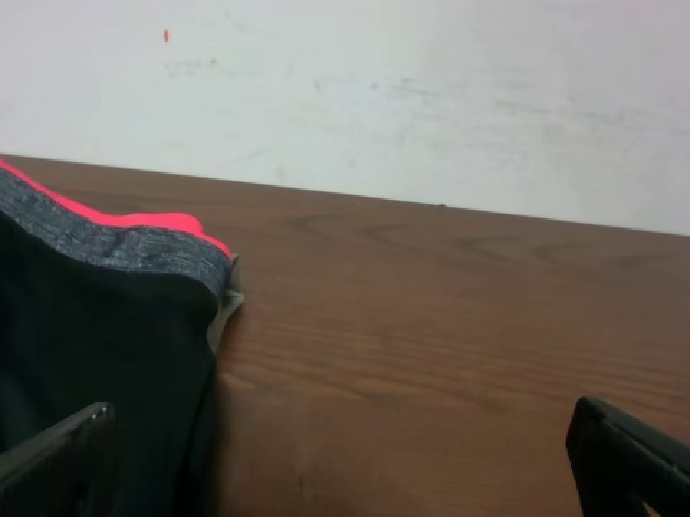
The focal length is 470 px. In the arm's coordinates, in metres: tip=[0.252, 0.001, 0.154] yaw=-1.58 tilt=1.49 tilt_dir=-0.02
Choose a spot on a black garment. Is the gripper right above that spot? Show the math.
Black garment: pixel (32, 331)
Spot straight below the gripper: below the picture
Error right in the picture ≈ -0.128 m
Error up in the picture ≈ 0.099 m
Picture right, in the arm's axes = (cos(yaw), sin(yaw)) = (cos(-1.58), sin(-1.58)) = (-0.009, -1.000)
Picture up, in the arm's axes = (-sin(yaw), cos(yaw)) = (1.000, -0.009)
Move = error right × picture right + error up × picture up = -0.128 × (-0.009, -1.000) + 0.099 × (1.000, -0.009) = (0.100, 0.127) m
Goal = tip + move = (0.252, 0.001) + (0.100, 0.127) = (0.352, 0.128) m
Length of the move = √(0.100² + 0.127²) = 0.162 m
Lined up (within 0.02 m)? 0.162 ≥ 0.02, so no
